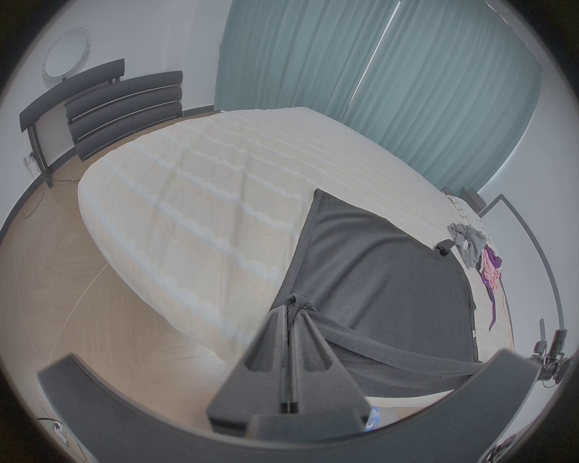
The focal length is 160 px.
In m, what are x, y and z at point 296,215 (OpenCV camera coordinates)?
(0.013, -0.027, 0.267)

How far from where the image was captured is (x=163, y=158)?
0.25 meters

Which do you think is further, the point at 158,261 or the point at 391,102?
the point at 391,102

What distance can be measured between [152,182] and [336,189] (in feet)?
1.26

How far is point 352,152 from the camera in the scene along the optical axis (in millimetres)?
622

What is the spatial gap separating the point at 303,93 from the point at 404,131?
1043 mm

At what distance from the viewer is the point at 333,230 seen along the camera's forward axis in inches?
10.45

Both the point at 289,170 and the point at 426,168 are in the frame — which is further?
the point at 426,168

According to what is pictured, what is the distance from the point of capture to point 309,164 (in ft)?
1.31

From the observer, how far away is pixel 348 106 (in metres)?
1.17

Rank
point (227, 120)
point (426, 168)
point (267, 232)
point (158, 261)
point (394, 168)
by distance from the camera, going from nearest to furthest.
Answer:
point (158, 261)
point (267, 232)
point (227, 120)
point (394, 168)
point (426, 168)

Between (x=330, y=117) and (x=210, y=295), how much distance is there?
5.639 feet

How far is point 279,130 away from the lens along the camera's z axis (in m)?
0.51

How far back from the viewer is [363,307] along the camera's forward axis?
0.635ft

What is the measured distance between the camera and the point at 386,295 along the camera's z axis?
21.7cm

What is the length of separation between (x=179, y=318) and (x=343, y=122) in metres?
1.75

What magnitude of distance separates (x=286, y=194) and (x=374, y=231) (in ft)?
0.64

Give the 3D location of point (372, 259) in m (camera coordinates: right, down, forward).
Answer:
(0.148, 0.049, 0.255)

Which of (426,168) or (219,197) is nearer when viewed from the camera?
(219,197)

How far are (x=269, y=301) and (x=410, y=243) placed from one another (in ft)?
1.19

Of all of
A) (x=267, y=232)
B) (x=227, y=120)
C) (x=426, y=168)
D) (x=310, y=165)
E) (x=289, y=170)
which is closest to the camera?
(x=267, y=232)

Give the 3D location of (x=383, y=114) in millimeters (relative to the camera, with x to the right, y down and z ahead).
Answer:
(861, -1072, 1081)

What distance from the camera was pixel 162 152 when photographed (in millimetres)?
261
